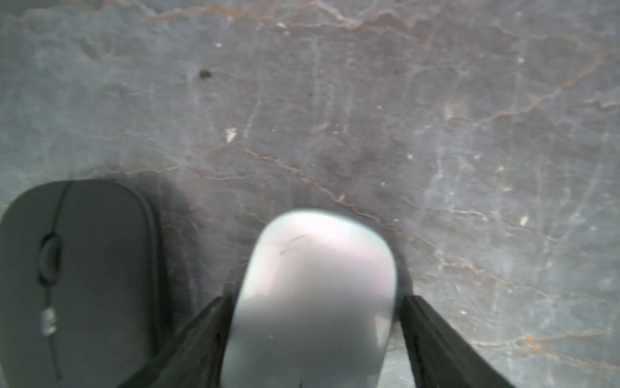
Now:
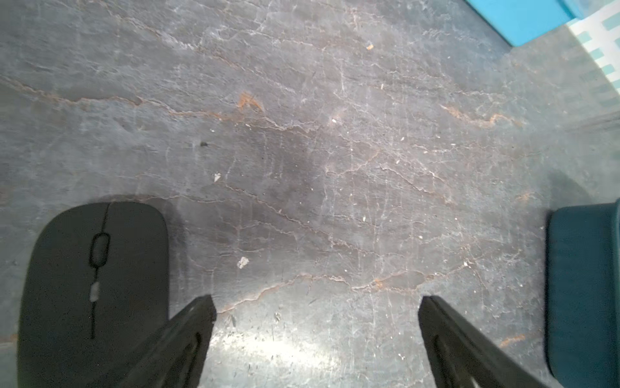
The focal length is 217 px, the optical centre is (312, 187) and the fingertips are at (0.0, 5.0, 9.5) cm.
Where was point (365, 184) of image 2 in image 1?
[543, 145]
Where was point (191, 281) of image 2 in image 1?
[205, 292]
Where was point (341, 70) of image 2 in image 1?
out of view
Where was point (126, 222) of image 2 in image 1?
[87, 216]
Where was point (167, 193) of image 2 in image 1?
[161, 163]
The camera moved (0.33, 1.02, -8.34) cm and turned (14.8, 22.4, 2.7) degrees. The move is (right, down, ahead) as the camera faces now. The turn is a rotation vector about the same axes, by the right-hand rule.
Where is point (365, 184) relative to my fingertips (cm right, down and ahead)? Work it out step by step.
Same point in image 1: (543, 145)
Lens distortion: small
Without the rotation = (543, 145) rotated by (-14.8, -22.4, -2.7) degrees = (408, 199)
Disparity in x = 408 − 365 = 43 px
Pixels from centre = 408 − 312 = 96 px
Depth = (focal length × move right − pixels from centre × move ahead) / disparity = (217 × 0.33 − 96 × (-8.34)) / 43 = (71.61 − (-800.64)) / 43 = 872.25 / 43 = 20.3 cm
Right of the camera = (x − centre x) × depth / focal length = (365 − 312) × 20.3 / 217 = 5.0 cm
Down from the camera = (y − centre y) × depth / focal length = (184 − 187) × 20.3 / 217 = -0.3 cm
Offset = (right, down, depth) − fingertips = (5.0, -0.3, 20.3) − (0.0, 5.0, 9.5) = (5.0, -5.3, 10.8) cm
Would the fingertips close on that exact spot? no
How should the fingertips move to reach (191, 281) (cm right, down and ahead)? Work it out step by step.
Same point in image 1: (205, 292)
Lens distortion: small
Without the rotation = (205, 292) rotated by (-14.8, -22.4, -2.7) degrees = (24, 454)
Disparity in y = 454 − 281 = 173 px
Pixels from centre = 454 − 187 = 267 px
Depth = (focal length × move down − pixels from centre × move ahead) / disparity = (217 × 1.02 − 267 × (-8.34)) / 173 = (221.34 − (-2226.78)) / 173 = 2448.12 / 173 = 14.2 cm
Right of the camera ≈ -8.0 cm
Down from the camera ≈ 5.7 cm
Offset = (right, down, depth) − fingertips = (-8.0, 5.7, 14.2) − (0.0, 5.0, 9.5) = (-8.0, 0.7, 4.7) cm
Would the fingertips close on that exact spot? no
